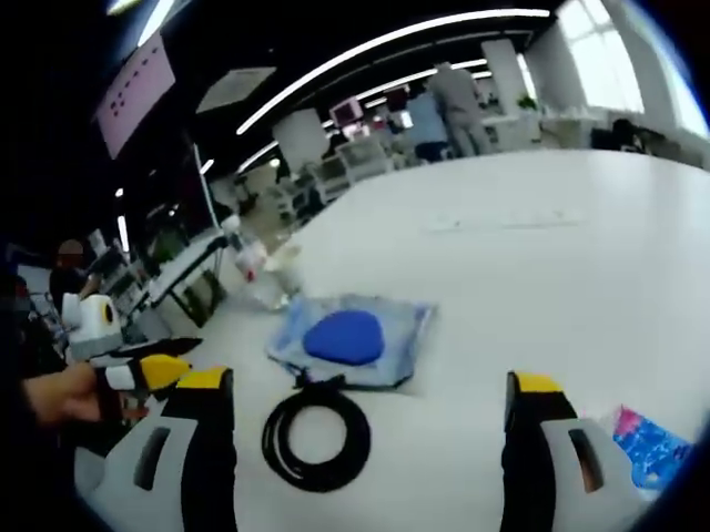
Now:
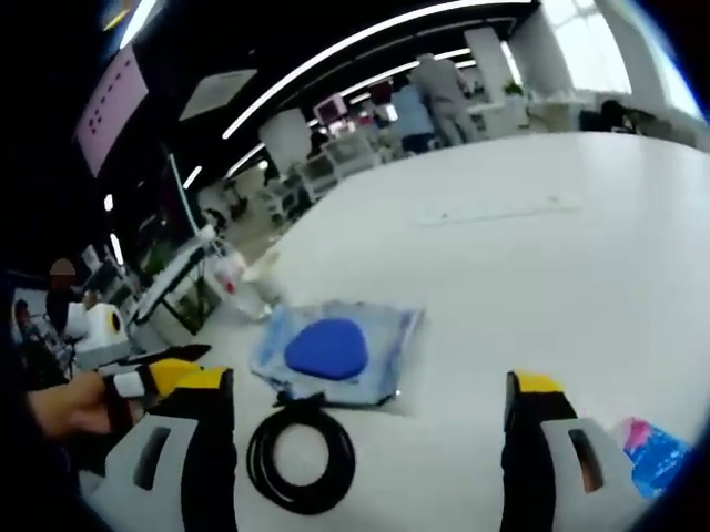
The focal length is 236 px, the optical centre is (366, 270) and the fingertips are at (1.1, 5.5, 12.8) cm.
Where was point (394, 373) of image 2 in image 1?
[411, 357]
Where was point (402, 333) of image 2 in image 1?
[417, 323]
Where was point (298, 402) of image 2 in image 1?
[317, 385]
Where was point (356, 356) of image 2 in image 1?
[373, 344]
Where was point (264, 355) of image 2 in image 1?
[281, 341]
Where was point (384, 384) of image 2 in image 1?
[401, 367]
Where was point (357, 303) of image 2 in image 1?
[374, 296]
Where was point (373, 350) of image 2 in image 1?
[390, 339]
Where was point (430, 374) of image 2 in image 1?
[442, 361]
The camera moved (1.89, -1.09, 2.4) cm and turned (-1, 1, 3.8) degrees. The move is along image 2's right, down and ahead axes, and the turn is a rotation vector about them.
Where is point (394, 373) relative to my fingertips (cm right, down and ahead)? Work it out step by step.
In image 1: (411, 357)
Lens distortion: too large to triangulate
Depth: about 17.2 cm
Right of the camera: about 2.2 cm
Down from the camera: about 8.1 cm
Offset = (right, down, depth) - fingertips = (2.2, 8.1, 17.2) - (1.1, 5.5, 12.8) = (1.1, 2.6, 4.4) cm
Between the fingers? no
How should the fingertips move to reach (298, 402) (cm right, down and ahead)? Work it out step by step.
In image 1: (317, 385)
Lens distortion: too large to triangulate
Depth: about 19.6 cm
Right of the camera: about -6.5 cm
Down from the camera: about 12.9 cm
Offset = (right, down, depth) - fingertips = (-6.5, 12.9, 19.6) - (1.1, 5.5, 12.8) = (-7.6, 7.4, 6.8) cm
Between the fingers? no
